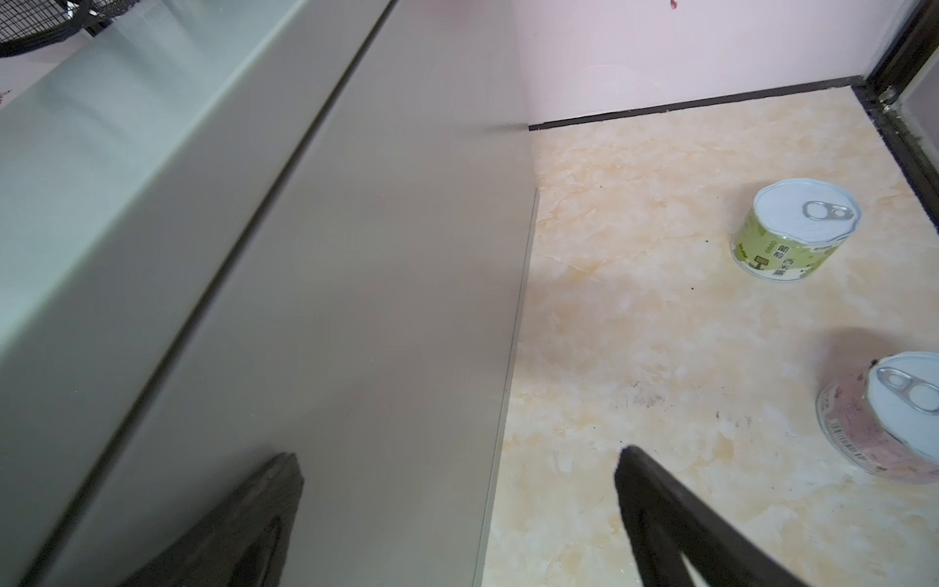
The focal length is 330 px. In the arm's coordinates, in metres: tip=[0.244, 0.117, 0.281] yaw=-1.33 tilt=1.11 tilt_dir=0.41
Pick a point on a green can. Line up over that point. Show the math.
Green can: at (803, 216)
Where the gripper would land: (543, 508)
Offset right in the picture: about 0.275 m
Offset up in the picture: about 0.204 m
Picture right, in the arm's axes = (cos(yaw), sin(yaw)) = (cos(-1.33), sin(-1.33)) = (0.238, -0.971)
Picture up, in the arm's axes = (-sin(yaw), cos(yaw)) = (0.971, 0.238)
Move = offset right * picture right + offset up * picture up = 0.275 * (0.238, -0.971) + 0.204 * (0.971, 0.238) = (0.264, -0.218) m
Goal = tip + move = (0.244, 0.117) + (0.264, -0.218) = (0.508, -0.101) m
Length of the move = sqrt(0.264^2 + (-0.218)^2) = 0.342 m
Already lined up (within 0.02 m)? 0.342 >= 0.02, so no
